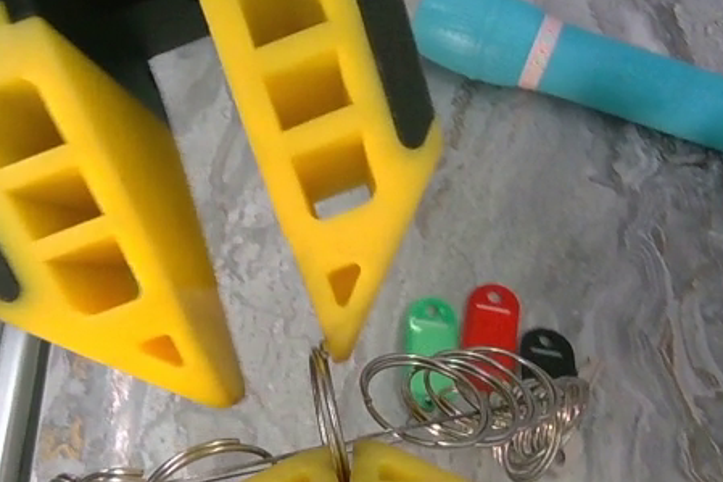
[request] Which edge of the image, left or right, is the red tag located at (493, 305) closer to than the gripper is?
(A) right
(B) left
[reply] A
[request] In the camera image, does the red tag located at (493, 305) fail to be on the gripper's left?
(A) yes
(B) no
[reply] A
